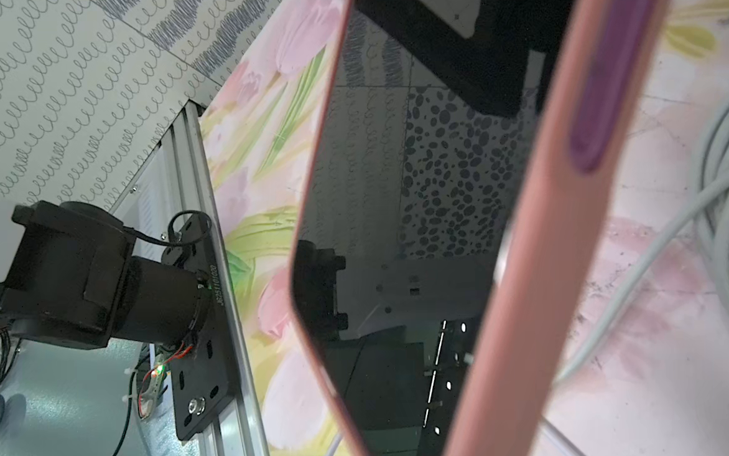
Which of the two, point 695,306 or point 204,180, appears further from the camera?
point 204,180

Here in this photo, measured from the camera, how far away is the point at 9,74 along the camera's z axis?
1.638 feet

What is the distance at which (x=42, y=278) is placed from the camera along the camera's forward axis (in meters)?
0.292

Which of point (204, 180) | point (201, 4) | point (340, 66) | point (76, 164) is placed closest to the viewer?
point (340, 66)

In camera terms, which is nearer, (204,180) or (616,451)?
(616,451)

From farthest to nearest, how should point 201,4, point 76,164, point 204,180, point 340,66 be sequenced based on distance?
point 76,164 > point 201,4 > point 204,180 > point 340,66

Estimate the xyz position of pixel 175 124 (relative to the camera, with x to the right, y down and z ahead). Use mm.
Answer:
(-258, -133, 594)

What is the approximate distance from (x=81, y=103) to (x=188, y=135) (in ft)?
0.431

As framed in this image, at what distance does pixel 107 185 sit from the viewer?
62.9 cm

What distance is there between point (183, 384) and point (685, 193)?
0.376 m

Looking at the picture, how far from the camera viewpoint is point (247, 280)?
36.4 centimetres

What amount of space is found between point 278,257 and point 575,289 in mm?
318

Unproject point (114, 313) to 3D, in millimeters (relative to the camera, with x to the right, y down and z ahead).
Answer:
(-189, 61, 332)

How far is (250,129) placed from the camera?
1.467 ft

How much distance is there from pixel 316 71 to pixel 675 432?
362 millimetres

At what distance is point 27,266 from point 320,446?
0.724 ft

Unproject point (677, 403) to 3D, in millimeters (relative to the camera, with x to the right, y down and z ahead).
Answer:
(118, 61, 150)

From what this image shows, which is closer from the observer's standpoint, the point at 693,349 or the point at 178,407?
the point at 693,349

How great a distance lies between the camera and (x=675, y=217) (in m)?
0.160

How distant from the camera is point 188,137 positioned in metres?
0.551

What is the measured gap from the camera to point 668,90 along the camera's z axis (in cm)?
18.6

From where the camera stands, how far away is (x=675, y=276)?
0.536 feet

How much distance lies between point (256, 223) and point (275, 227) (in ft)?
0.096
